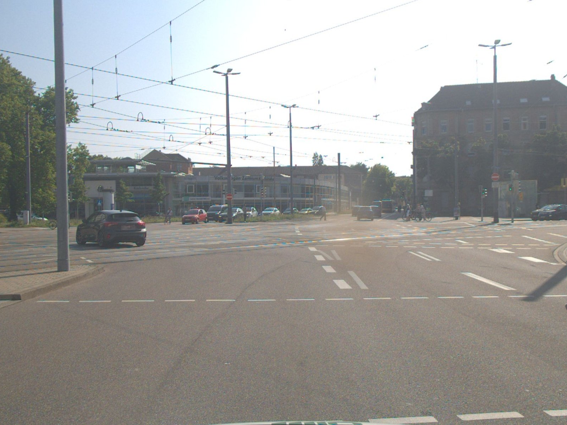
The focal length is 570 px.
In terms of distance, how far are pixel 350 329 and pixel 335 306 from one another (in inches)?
68.8

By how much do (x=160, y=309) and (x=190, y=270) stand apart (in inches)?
217

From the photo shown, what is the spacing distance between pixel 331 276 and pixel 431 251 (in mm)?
7772

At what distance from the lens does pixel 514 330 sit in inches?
289

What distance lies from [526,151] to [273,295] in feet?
243

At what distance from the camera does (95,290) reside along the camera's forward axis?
1072 centimetres

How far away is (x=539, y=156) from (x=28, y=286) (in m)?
76.5

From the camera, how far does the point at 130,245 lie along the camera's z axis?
23351 millimetres

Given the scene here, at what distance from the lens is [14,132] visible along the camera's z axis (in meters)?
64.0

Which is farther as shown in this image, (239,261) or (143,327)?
(239,261)

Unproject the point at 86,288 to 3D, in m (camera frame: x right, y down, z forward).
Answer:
(-3.77, 1.38, 11.01)

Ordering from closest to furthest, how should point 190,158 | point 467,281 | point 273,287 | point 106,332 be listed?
point 106,332, point 273,287, point 467,281, point 190,158

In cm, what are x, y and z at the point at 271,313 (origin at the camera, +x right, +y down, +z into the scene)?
(-18, 144, 856)

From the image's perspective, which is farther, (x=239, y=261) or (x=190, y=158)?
(x=190, y=158)

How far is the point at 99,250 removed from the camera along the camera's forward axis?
68.9 feet

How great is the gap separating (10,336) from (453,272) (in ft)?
34.7

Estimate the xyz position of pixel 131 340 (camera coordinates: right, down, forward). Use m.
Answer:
(-1.77, 1.42, 6.69)

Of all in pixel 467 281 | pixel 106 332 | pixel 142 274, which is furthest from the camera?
pixel 142 274

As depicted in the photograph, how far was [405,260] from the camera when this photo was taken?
669 inches

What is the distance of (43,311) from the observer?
338 inches

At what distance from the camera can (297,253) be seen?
18908 mm

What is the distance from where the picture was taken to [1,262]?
16.3 m

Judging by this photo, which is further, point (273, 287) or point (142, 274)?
point (142, 274)
